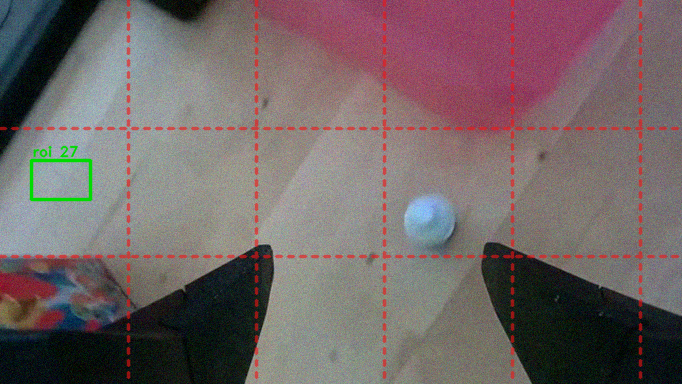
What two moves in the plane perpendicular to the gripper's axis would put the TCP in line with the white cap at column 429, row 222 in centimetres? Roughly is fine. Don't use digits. Two centimetres right, one centimetre up
